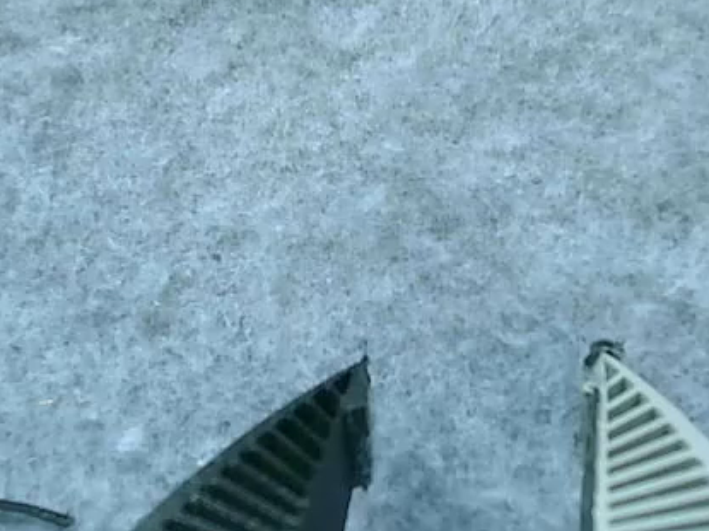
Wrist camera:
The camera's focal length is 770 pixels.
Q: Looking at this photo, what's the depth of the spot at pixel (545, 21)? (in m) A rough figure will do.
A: 0.14 m
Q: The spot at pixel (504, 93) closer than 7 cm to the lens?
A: no
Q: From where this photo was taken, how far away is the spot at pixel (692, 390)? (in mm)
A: 120 mm
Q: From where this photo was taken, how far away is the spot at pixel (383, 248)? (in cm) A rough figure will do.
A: 14 cm
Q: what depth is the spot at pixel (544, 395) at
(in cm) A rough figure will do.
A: 13 cm
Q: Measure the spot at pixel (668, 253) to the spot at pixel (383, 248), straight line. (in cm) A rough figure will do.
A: 5 cm
